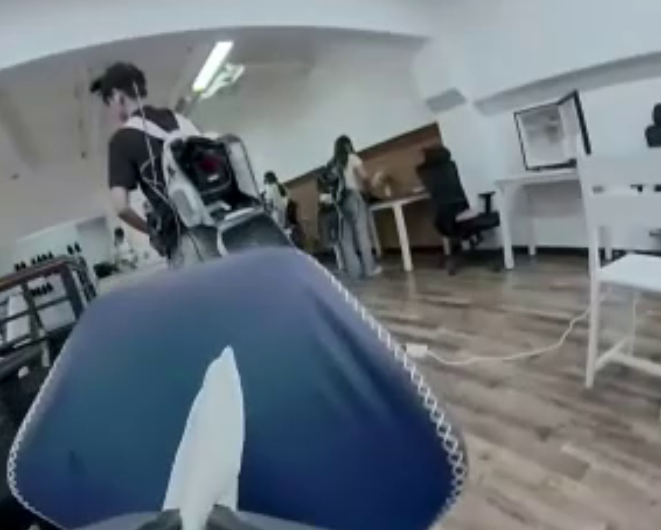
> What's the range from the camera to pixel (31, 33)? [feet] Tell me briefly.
The range from the camera to pixel (31, 33) is 3.6 feet.
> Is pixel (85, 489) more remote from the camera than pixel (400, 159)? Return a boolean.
false
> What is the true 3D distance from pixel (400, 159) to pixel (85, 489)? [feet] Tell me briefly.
Measured in 3D, the distance from pixel (400, 159) to pixel (85, 489) is 11.7 feet.
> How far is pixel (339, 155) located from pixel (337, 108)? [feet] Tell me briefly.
In the real scene, pixel (339, 155) and pixel (337, 108) are separated by 2.8 feet, point to point.
